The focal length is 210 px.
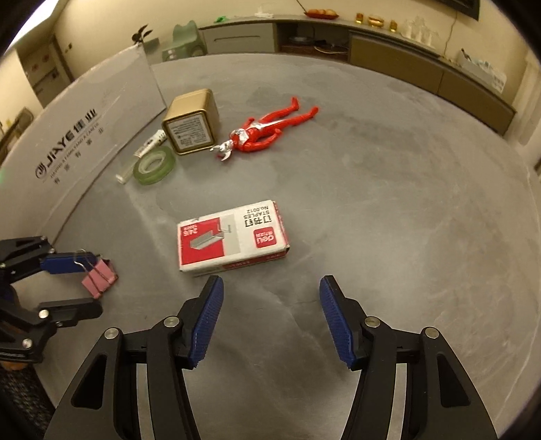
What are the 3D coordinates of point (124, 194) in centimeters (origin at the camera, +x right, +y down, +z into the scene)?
(-15.3, -2.7, 18.7)

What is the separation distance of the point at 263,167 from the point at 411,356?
17.1 cm

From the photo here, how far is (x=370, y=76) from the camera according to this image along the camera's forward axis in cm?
28.7

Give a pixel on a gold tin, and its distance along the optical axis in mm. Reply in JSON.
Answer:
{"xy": [191, 123], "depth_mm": 174}

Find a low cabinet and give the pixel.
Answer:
[393,53]

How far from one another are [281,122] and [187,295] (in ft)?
0.574

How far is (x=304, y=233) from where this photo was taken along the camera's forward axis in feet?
0.486

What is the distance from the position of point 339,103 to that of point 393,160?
11.0 cm

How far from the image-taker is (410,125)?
208 mm

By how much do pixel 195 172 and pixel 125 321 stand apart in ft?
0.473

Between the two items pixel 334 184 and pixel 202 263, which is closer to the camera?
pixel 202 263

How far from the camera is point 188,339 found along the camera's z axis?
0.067 meters

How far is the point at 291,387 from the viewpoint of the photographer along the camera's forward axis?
97 millimetres

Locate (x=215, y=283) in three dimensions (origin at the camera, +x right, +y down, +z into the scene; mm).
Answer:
(-29, 34, 109)

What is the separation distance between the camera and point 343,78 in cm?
27.9

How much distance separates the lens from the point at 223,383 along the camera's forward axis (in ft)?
0.330

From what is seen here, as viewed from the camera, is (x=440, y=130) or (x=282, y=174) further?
(x=440, y=130)

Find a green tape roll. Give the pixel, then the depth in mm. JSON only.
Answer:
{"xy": [154, 166], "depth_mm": 198}

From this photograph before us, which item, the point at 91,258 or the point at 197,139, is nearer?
the point at 91,258

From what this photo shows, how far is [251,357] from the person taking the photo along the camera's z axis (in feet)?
0.357
